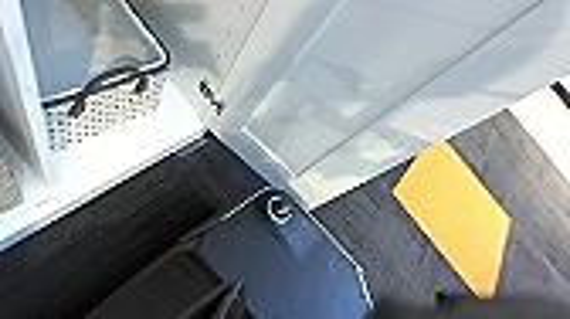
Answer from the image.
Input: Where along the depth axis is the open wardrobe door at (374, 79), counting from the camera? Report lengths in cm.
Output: 52.6
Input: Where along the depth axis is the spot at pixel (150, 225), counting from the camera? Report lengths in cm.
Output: 74.6
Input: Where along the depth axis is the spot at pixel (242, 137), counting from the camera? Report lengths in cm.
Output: 82.1
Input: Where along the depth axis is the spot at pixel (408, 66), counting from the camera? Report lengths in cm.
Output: 48.2
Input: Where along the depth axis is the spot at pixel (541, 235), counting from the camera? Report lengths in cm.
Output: 175.8
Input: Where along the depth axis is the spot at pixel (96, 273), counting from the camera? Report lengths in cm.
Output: 65.0
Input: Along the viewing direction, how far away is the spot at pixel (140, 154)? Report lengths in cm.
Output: 72.8
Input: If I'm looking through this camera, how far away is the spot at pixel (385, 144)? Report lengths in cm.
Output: 60.1
